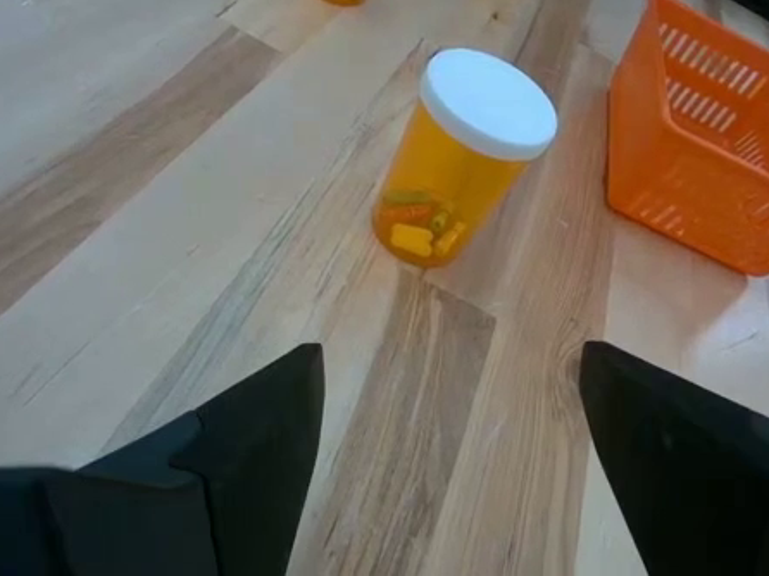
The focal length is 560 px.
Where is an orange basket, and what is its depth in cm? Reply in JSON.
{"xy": [731, 168], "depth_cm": 23.3}
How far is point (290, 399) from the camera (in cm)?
8.3
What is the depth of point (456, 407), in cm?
18.2
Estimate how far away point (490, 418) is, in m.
0.184
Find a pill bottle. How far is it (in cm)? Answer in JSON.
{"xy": [481, 128], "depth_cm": 16.1}
